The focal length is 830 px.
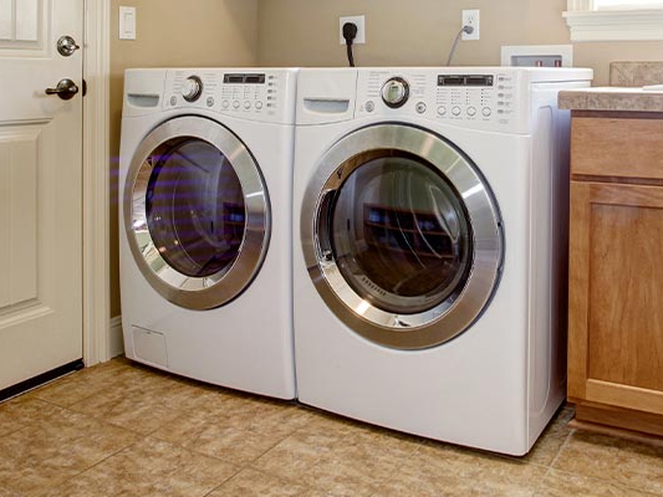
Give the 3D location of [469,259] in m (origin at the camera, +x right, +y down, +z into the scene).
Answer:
(0.34, 0.03, 2.04)

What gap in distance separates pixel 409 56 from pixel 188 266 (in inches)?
45.0

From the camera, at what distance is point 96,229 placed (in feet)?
8.65

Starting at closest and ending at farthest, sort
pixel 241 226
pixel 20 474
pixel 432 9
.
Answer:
pixel 20 474 → pixel 241 226 → pixel 432 9

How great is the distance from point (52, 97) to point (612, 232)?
161 cm

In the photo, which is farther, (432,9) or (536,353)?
(432,9)

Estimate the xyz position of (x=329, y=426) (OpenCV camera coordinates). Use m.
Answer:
(-0.01, 0.49, 2.27)

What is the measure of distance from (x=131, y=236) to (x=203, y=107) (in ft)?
1.61

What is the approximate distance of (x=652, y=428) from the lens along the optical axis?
215 cm

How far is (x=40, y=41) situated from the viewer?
2379 millimetres

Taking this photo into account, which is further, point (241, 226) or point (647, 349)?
point (241, 226)

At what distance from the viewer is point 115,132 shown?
268 cm

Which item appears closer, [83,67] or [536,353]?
[536,353]

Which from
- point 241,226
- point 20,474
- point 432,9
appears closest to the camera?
point 20,474

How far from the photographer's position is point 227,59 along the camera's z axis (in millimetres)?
3202

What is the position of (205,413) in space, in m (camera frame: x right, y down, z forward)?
(-0.36, 0.47, 2.35)

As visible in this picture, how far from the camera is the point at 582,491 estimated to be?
1929 mm

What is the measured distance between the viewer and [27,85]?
2.36 meters

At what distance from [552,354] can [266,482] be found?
0.85 m

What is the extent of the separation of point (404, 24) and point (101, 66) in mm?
1101

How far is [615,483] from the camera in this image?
6.46ft

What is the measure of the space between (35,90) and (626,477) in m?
1.89

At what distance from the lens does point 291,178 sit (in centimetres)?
228
